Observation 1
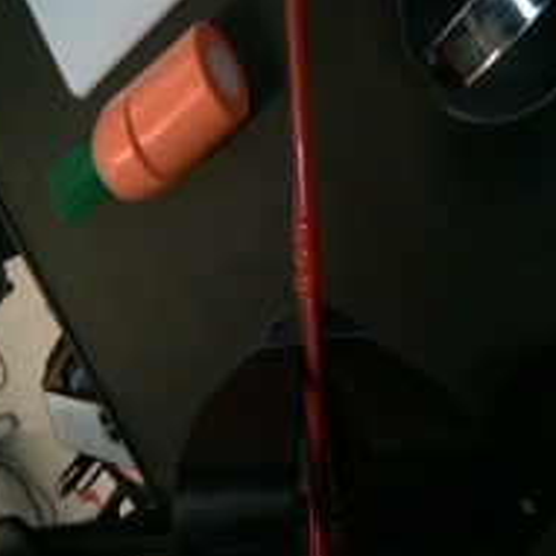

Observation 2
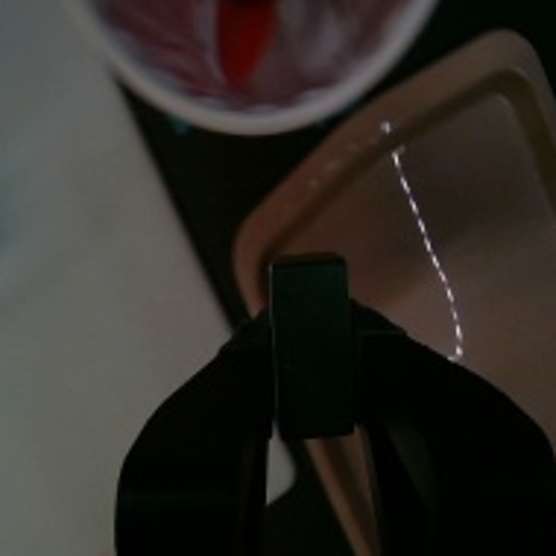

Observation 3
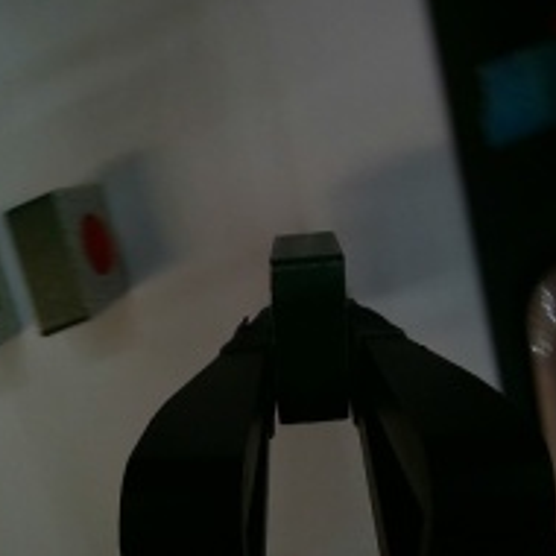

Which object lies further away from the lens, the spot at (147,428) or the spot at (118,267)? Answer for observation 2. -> the spot at (118,267)
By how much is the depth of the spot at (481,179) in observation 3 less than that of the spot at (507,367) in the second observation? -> 3.4 cm
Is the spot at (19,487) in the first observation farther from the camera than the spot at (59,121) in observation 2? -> yes
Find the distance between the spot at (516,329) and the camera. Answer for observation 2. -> around 21.0 cm
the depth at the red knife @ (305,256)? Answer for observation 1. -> around 10.4 cm
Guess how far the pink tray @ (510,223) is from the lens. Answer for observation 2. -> around 20.5 cm
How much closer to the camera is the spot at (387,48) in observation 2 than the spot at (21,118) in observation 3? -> 9.2 cm
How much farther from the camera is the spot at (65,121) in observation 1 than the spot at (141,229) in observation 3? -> 6.0 cm
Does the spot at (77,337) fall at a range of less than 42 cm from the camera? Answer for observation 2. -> yes
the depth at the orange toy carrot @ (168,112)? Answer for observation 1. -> around 18.2 cm
